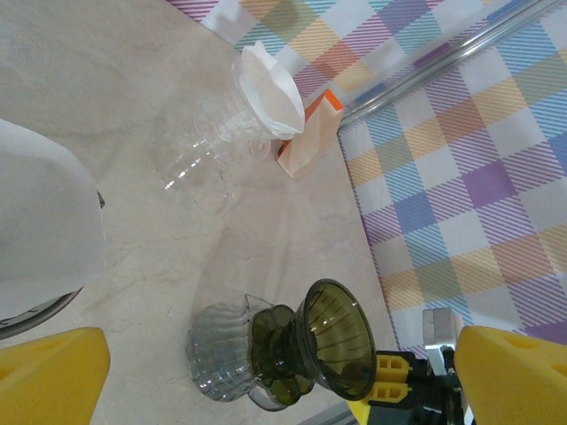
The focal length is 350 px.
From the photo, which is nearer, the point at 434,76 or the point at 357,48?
the point at 357,48

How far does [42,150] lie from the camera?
180 millimetres

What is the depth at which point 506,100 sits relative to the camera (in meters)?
0.785

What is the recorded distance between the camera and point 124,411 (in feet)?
1.048

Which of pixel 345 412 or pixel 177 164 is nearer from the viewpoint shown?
pixel 177 164

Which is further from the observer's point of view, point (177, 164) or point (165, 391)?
point (177, 164)

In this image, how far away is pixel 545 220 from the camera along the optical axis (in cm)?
70.3

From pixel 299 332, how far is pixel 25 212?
215 millimetres

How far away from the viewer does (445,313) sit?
0.283 metres

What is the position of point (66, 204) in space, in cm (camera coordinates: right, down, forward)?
(-11.5, -0.5, 18.6)

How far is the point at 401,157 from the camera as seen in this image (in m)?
0.926

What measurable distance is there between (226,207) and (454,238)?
22.37 inches

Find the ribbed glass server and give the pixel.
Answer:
(217, 363)

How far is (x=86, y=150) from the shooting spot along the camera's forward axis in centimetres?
38.7

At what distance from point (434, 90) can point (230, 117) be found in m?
0.729

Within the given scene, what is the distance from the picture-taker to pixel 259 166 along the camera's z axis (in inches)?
25.08

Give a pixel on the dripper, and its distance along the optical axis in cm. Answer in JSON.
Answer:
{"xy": [330, 341], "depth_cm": 34.9}

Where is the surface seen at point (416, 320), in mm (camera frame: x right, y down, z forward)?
(332, 255, 829)

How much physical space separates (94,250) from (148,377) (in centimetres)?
22.8
